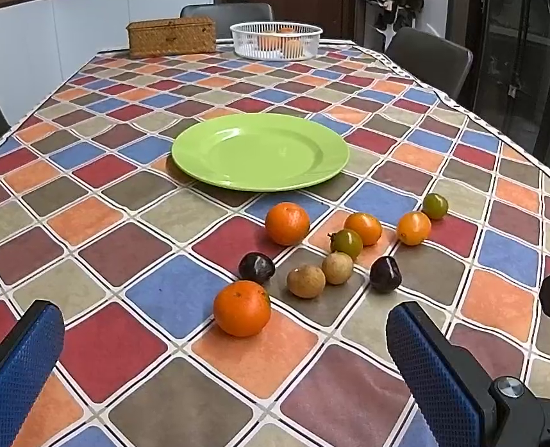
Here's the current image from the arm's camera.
* **point x=59, y=156 distance from lens:** 0.49 meters
* **distance point x=59, y=156 to point x=24, y=207:** 0.13 meters
* **point x=313, y=392 camera depth:** 0.24 meters
* **depth order point x=516, y=256 vs point x=506, y=195 - farther:** Point x=506, y=195
* **dist point x=313, y=392 to point x=516, y=256:** 0.26 meters
* **lens-to-point x=487, y=278 distance:** 0.33 meters
* **point x=116, y=32 to point x=506, y=195 dist:** 2.05 meters
